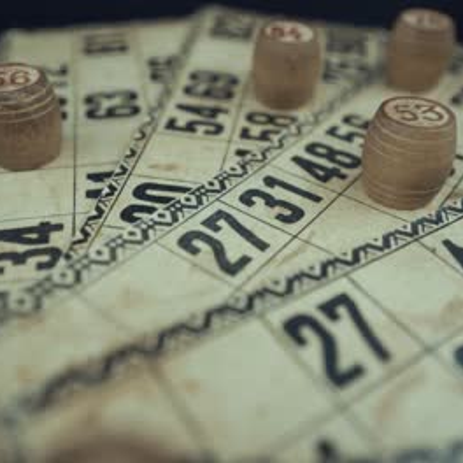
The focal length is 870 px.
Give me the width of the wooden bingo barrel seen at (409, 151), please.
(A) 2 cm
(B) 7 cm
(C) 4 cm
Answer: A
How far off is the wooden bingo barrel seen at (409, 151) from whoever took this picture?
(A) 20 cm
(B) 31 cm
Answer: A
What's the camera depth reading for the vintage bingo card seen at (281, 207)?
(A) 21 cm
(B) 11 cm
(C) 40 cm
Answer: A
